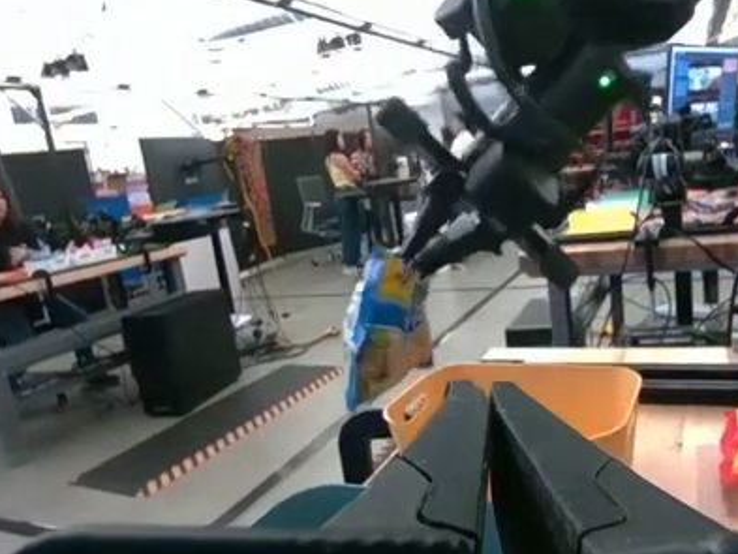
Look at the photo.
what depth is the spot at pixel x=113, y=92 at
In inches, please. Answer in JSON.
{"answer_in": 203.2}

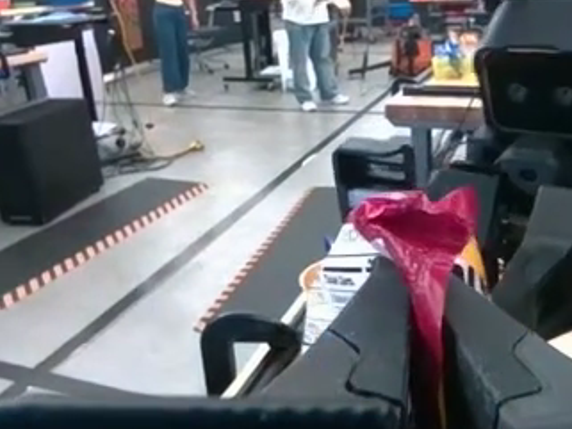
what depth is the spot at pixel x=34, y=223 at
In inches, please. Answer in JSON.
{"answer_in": 136.7}

